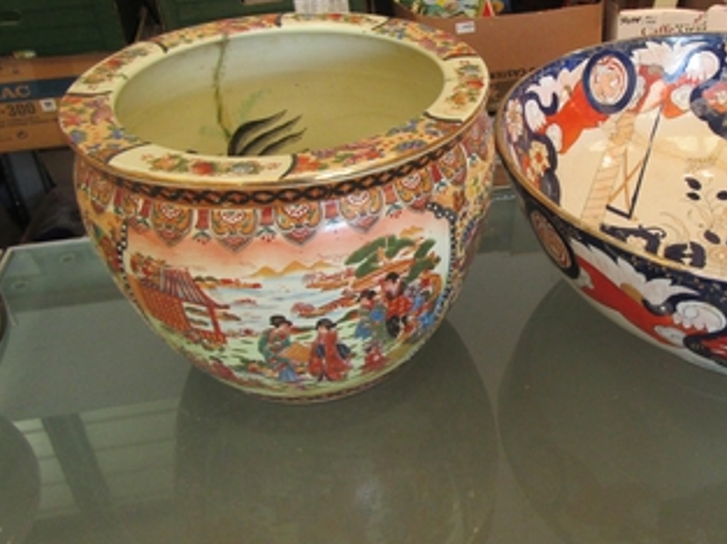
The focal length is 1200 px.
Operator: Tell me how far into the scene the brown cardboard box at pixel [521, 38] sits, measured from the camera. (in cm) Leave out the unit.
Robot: 215
